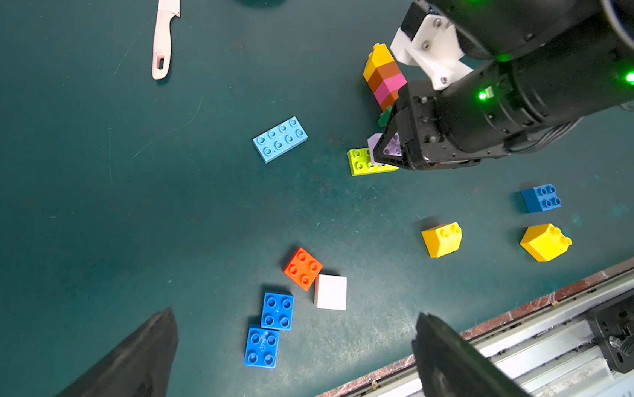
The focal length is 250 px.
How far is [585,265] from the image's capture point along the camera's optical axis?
0.380 metres

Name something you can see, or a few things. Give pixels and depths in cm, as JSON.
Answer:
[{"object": "tower", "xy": [384, 73], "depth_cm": 33.3}]

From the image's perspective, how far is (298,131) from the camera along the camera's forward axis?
0.315m

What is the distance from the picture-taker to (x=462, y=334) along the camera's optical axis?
0.322 metres

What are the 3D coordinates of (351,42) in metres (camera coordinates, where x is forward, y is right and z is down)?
(0.376, 0.051, -0.220)

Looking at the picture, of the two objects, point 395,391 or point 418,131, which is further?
point 395,391

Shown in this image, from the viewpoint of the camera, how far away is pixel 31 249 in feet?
0.775

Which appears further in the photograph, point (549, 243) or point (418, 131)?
point (549, 243)

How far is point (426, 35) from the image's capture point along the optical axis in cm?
22.1

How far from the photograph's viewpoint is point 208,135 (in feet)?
0.984

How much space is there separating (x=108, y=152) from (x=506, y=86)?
0.378m

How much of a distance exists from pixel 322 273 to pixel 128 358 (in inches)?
9.27

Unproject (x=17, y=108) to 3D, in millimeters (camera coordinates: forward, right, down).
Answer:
(257, -344, -96)

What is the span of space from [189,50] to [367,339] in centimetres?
40.2

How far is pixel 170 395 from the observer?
24.1cm

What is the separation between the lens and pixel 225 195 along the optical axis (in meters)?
0.290

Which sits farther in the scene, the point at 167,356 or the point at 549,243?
the point at 549,243

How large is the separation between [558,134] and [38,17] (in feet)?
1.802
